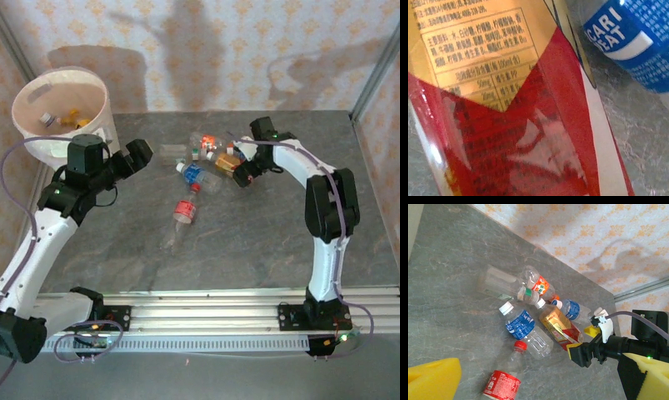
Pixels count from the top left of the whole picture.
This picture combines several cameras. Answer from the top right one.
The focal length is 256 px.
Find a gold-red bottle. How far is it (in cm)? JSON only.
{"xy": [517, 124], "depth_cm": 7.6}
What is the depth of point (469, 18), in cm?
7.3
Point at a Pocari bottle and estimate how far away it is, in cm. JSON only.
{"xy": [667, 26], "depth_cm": 8.6}
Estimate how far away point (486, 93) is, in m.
0.07
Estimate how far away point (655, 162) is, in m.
0.15
